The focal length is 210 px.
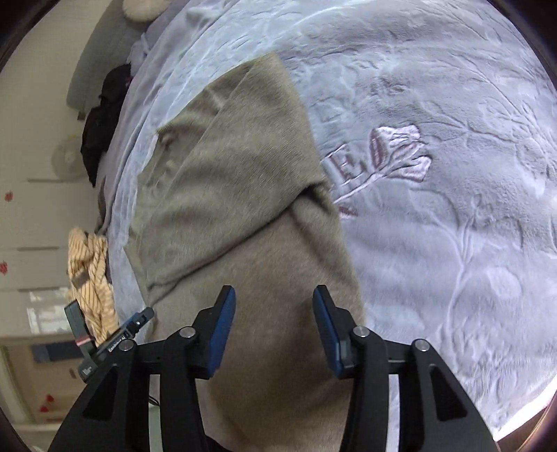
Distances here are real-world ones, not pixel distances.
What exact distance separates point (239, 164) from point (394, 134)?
0.393ft

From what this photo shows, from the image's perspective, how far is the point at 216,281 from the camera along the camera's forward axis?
0.197m

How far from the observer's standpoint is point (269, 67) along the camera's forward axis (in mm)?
149

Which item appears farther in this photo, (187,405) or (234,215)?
(234,215)

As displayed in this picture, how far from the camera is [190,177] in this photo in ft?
0.689

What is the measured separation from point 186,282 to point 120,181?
47.9 centimetres

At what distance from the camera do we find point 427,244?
10.3 centimetres

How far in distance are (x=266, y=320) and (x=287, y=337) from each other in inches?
0.85

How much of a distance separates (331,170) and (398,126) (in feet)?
0.184

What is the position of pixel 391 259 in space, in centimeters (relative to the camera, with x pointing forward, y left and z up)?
(11.8, -7.3, -1.5)

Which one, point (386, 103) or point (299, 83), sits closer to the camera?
point (386, 103)

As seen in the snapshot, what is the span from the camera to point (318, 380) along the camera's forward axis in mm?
121

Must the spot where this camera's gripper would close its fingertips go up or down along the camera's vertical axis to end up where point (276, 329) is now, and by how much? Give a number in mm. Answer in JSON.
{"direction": "down", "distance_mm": 33}

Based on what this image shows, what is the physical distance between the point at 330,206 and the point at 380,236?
1.48 inches

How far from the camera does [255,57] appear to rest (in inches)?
6.83

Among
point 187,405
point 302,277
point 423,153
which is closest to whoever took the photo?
point 187,405

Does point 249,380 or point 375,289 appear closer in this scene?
point 375,289

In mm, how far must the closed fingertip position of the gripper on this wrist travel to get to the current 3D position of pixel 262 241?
49

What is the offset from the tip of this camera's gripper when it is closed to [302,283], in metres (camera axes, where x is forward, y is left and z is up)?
(0.013, -0.019, 0.004)

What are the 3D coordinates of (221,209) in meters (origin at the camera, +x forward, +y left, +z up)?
(0.184, 0.046, 0.024)

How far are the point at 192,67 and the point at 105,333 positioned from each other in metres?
0.892

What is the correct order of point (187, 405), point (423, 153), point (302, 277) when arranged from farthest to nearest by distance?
point (302, 277) → point (423, 153) → point (187, 405)

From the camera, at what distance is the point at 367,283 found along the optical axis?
123 mm

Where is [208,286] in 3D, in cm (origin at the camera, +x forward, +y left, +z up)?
(20.5, 6.5, -5.1)

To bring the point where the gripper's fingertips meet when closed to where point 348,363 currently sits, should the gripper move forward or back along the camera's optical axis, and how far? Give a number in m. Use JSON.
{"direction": "back", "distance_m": 0.064}

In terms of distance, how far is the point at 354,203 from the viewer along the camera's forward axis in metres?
0.126

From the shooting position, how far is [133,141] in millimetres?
442
